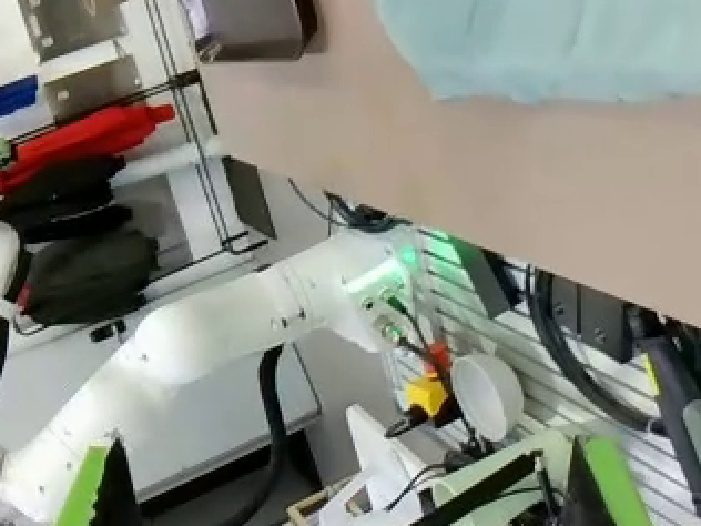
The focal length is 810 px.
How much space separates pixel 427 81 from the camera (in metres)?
0.592

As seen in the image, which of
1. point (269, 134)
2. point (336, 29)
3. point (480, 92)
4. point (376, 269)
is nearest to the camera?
point (480, 92)

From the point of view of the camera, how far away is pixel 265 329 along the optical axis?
1.073 metres

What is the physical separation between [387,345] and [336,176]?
1.210 ft

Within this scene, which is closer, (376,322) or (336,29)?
(336,29)

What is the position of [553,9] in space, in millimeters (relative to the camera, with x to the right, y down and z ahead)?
(113, -140, 423)

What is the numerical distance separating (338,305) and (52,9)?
333.9 cm

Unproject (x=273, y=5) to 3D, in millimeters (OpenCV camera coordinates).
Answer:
(-80, -270, 815)

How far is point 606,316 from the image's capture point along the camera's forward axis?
737mm

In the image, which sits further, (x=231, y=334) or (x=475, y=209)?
(x=231, y=334)

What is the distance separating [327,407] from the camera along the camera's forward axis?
473.5 cm

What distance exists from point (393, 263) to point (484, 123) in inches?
21.97

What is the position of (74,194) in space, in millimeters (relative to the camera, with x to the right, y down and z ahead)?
(-1403, -345, 3924)

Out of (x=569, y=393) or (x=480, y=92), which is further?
(x=569, y=393)

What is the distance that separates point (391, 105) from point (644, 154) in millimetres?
296

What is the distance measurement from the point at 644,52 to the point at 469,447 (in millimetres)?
790

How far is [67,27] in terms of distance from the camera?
150.88 inches

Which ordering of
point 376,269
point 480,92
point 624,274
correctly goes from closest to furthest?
point 624,274, point 480,92, point 376,269

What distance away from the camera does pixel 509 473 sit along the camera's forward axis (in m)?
0.836

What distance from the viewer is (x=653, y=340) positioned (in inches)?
25.35

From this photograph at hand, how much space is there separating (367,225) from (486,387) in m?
0.286

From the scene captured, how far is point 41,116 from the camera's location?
3.869 m

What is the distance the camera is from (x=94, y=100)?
3.991 metres
